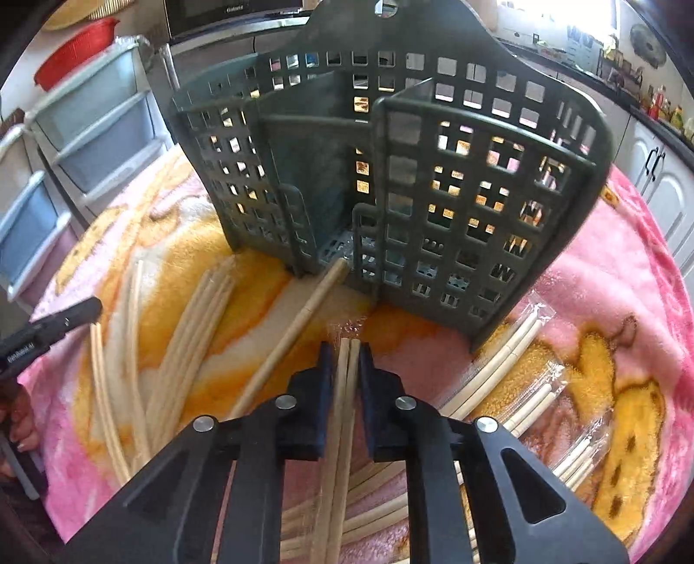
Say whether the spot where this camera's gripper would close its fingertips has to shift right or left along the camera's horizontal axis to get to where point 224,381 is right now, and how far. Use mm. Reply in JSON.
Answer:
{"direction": "left", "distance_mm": 64}

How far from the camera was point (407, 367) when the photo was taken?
122 millimetres

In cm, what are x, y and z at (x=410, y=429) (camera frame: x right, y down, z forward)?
(1.9, 4.2, 6.8)

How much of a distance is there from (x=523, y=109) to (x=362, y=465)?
0.578 feet

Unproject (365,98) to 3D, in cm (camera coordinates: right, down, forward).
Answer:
(1.1, -10.2, 11.9)

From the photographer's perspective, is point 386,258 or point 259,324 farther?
point 259,324

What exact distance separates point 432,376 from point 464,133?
0.122m

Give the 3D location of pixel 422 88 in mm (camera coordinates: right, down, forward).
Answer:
(33, -82, 85)

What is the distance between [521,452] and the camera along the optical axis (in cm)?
5.0

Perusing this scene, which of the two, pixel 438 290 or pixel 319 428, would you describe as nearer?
pixel 319 428

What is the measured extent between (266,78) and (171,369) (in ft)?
0.616

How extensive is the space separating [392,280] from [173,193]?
10.51 inches

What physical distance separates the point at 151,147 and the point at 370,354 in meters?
0.797

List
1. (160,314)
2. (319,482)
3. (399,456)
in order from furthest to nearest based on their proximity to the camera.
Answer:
(160,314)
(319,482)
(399,456)

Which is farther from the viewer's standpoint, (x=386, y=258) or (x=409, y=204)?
(x=386, y=258)

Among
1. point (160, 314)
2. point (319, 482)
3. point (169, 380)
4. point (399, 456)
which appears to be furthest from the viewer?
point (160, 314)

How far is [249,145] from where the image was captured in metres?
0.095

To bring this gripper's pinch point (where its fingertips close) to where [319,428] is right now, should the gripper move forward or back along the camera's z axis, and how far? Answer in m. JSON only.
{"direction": "back", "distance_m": 0.060}

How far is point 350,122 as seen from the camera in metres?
0.068

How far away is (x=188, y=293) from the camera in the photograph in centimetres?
15.9

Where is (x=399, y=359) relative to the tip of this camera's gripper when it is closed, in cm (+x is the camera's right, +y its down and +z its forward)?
(2.6, -0.1, -0.5)

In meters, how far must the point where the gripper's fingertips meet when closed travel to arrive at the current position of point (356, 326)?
0.018

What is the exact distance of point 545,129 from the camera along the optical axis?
81mm

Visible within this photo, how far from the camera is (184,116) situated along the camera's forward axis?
0.094 m

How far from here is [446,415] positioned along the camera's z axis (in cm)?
10.5

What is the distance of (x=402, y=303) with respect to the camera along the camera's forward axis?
0.134 metres

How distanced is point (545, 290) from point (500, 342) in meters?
0.053
